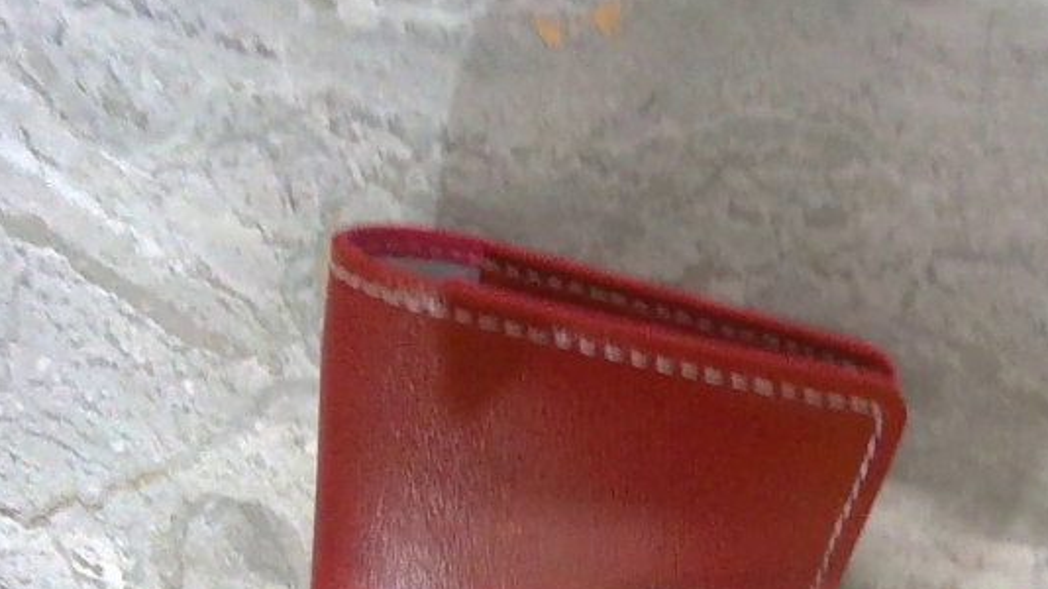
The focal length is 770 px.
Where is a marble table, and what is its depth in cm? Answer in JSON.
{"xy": [1013, 189], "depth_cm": 9.3}
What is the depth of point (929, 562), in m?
0.114
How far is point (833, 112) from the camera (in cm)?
9.4
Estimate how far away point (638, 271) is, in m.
0.106
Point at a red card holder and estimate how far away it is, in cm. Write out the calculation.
Pixel: (583, 505)
Edges: (315, 528), (848, 559)
Apparent size = √((848 − 315)² + (559 − 528)²) = 534 px
Actual size ≈ 7.1 cm
Depth = focal length × actual size ÷ apparent size = 770 × 7.1 ÷ 534 = 10.2 cm
